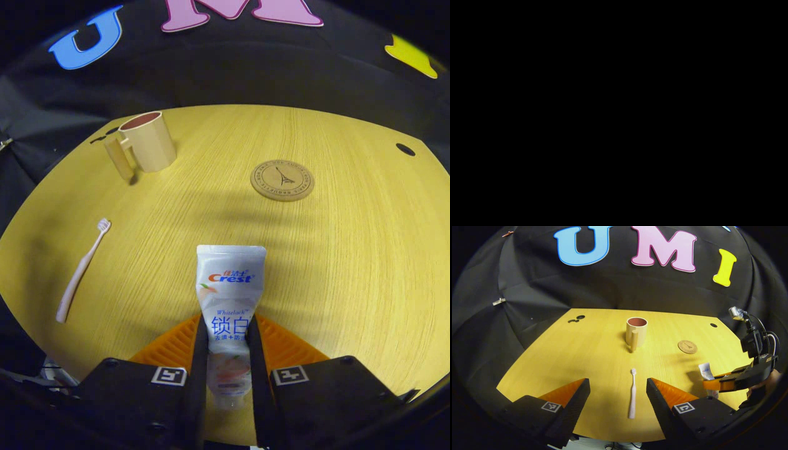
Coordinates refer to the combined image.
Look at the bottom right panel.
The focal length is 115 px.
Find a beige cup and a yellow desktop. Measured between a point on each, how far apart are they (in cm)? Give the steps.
Beige cup: pixel (637, 333), depth ~ 35.5 cm
Yellow desktop: pixel (591, 351), depth ~ 40.0 cm
Difference in the image plane ~ 17.3 cm
Depth difference = 40.0 - 35.5 = 4.5 cm
Straight-line distance = sqrt(difference in the image plane**2 + depth difference**2) = sqrt(17.3**2 + 4.5**2) = 17.9 cm
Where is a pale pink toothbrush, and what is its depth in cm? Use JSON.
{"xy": [633, 395], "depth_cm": 24.7}
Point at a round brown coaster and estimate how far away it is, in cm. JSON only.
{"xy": [687, 346], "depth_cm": 41.0}
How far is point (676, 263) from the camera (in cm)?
46.0
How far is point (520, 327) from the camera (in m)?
0.584
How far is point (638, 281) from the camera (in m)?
0.578
